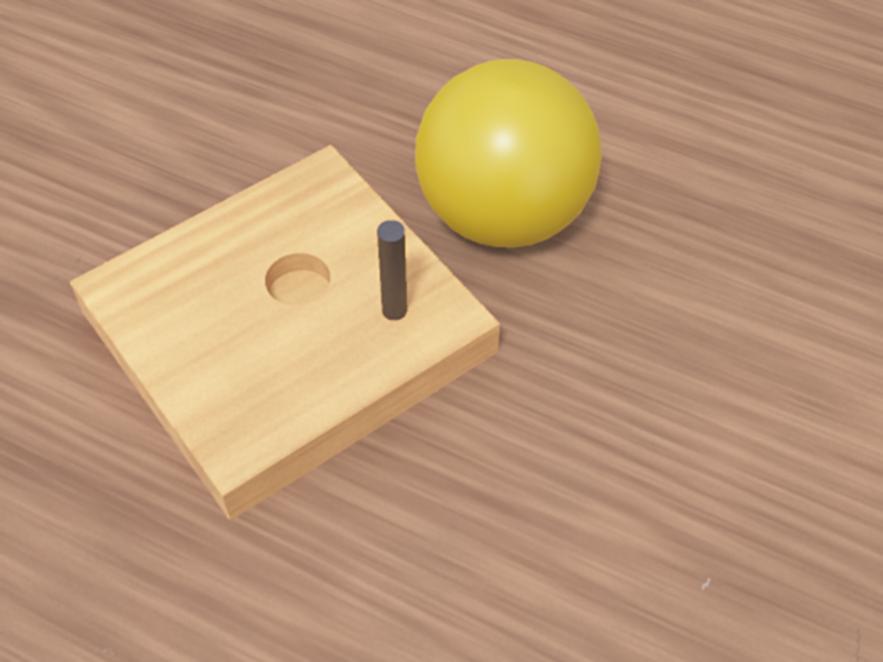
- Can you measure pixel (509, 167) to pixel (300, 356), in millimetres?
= 60
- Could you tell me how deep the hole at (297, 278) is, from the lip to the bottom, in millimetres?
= 6
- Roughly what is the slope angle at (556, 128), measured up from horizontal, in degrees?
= 37
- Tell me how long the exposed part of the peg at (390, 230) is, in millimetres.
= 27
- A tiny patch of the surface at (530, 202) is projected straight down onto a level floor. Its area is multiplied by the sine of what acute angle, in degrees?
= 16
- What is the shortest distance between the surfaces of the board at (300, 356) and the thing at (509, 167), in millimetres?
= 7
